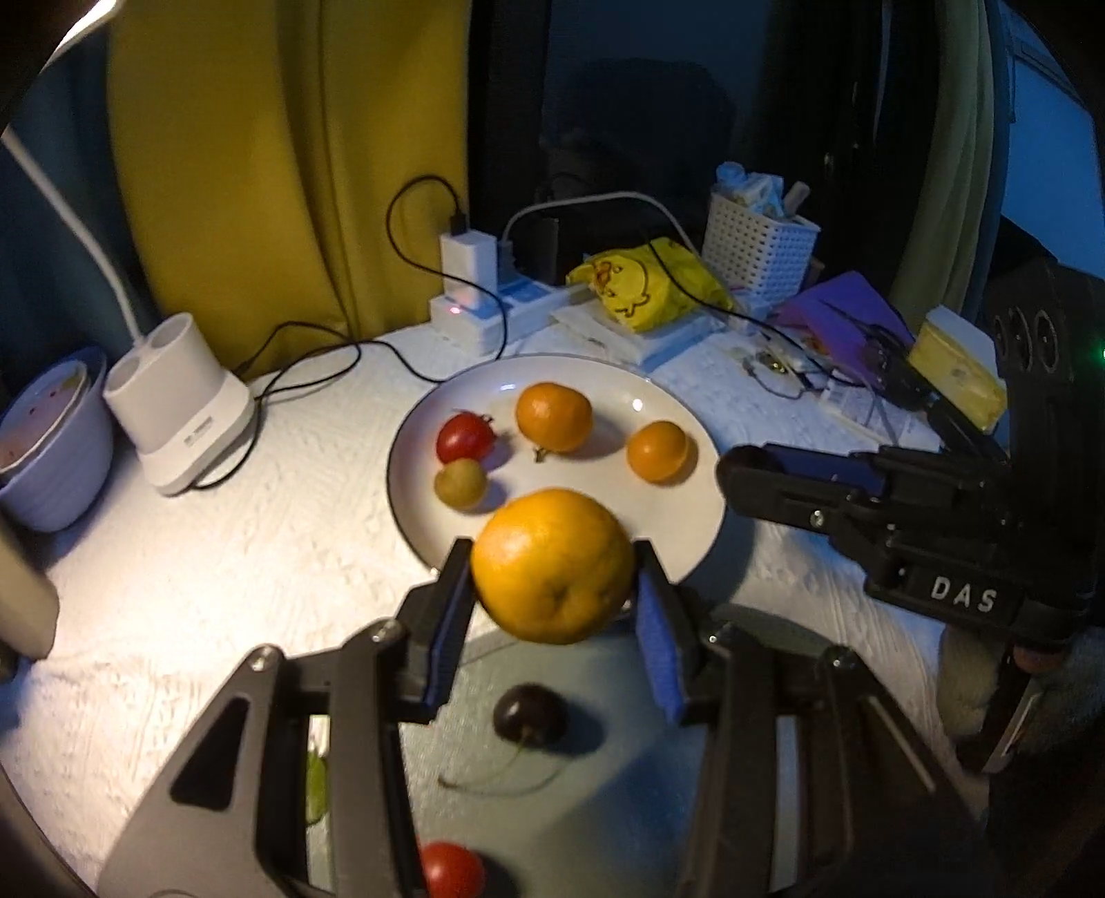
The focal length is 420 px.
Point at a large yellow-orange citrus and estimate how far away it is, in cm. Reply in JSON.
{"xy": [554, 556], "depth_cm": 9.5}
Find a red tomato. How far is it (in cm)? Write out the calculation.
Location: (466, 434)
Edges: (437, 438), (494, 433)
Size in pixels = √((494 − 437)² + (438 − 433)²) = 57 px
Real size ≈ 3.1 cm
Distance = focal length × real size ÷ size in pixels = 420 × 3.1 ÷ 57 = 22.8 cm
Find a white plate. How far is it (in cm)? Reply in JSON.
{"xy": [681, 516], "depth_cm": 21.5}
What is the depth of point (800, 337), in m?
0.342
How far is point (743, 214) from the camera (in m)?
0.349
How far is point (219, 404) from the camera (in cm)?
23.6
